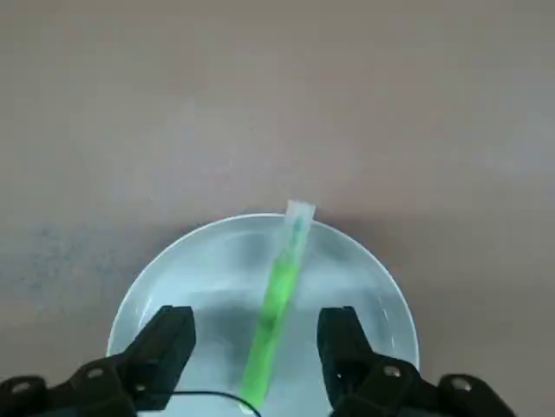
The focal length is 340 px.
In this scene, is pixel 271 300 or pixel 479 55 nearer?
pixel 271 300

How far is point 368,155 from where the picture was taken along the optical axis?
223 mm

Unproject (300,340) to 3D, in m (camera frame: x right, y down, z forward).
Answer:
(0.013, 0.083, 0.215)

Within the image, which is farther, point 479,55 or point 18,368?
point 479,55

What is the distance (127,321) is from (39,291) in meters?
0.064

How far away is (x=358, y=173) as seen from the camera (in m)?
0.223

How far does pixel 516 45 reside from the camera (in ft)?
0.757

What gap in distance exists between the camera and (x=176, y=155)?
21.5 centimetres

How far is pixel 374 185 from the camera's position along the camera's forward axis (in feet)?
0.734

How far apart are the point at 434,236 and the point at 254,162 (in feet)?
0.431

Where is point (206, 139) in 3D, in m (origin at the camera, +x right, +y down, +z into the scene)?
(-0.047, -0.047, 0.216)

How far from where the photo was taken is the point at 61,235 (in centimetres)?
21.0

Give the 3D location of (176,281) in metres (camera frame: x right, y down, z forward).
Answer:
(-0.064, 0.043, 0.207)

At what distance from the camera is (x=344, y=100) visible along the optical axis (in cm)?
22.2

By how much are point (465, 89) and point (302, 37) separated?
117mm

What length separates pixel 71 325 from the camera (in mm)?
210

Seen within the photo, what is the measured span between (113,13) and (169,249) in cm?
15.5

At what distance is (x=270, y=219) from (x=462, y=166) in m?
0.137

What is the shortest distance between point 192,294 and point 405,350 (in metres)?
0.139

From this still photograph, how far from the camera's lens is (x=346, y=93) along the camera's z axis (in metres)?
0.222
